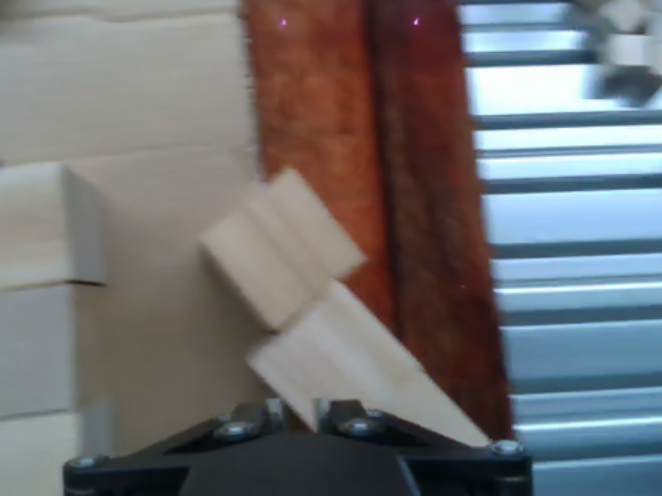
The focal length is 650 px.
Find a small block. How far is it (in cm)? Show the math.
Location: (19, 214)
Endpoints: (12, 168), (24, 288)
Apparent size = √((24 − 12)² + (288 − 168)²) = 121 px
Real size ≈ 5.9 cm
Depth = focal length × real size / apparent size = 650 × 5.9 / 121 = 31.7 cm
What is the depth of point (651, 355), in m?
0.395
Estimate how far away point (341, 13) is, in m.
0.410
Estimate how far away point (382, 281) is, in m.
0.389
